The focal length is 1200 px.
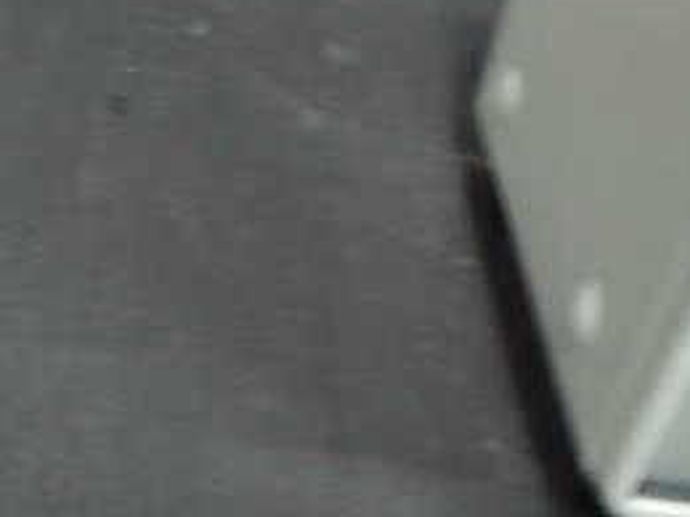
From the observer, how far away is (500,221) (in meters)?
0.465

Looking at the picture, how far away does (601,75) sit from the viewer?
342 mm

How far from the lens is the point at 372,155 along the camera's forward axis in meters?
0.486

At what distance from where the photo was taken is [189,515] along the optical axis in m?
0.310

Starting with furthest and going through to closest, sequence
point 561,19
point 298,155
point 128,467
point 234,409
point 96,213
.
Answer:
1. point 298,155
2. point 96,213
3. point 561,19
4. point 234,409
5. point 128,467

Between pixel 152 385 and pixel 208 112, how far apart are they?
16.8 cm

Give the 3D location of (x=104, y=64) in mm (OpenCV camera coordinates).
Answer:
(-99, -80, 498)

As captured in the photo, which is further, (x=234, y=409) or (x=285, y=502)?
(x=234, y=409)

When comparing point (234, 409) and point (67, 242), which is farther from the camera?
point (67, 242)

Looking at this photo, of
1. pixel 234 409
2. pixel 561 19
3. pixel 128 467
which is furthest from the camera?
pixel 561 19

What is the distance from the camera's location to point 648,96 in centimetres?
30.4

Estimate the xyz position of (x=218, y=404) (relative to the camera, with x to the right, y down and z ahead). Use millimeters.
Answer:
(-37, 42, 347)

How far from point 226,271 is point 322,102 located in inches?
5.40

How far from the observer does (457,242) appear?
0.446m

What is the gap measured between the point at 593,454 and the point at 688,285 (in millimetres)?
61

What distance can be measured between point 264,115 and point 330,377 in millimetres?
161

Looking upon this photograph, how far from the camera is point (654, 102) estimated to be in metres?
0.302

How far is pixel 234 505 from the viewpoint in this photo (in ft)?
1.039

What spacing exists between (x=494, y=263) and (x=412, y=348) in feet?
0.218

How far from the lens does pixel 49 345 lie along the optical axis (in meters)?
0.351

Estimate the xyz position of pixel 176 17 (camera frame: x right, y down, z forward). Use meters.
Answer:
(-0.077, -0.110, 0.548)

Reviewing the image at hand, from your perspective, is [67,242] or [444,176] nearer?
[67,242]

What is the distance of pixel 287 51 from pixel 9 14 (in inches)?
4.80
